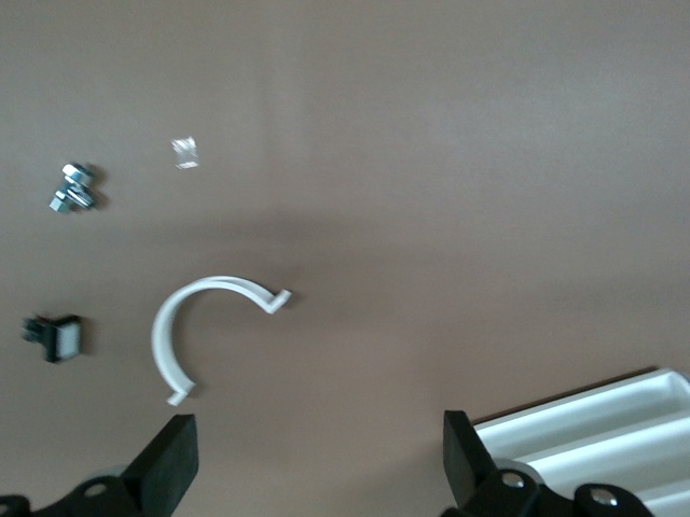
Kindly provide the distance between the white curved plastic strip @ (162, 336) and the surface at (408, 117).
About 0.372 m apart.
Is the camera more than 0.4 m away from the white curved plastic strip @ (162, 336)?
yes
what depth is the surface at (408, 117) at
I'd estimate 0.436 m.
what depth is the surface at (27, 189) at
The depth is 0.474 m.
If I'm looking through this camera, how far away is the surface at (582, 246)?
About 0.454 m from the camera.
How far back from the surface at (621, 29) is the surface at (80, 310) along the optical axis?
Around 0.095 m, I think.
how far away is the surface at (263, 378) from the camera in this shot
Roughly 0.509 m.
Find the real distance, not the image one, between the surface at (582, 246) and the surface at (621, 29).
That's roughly 0.217 m.
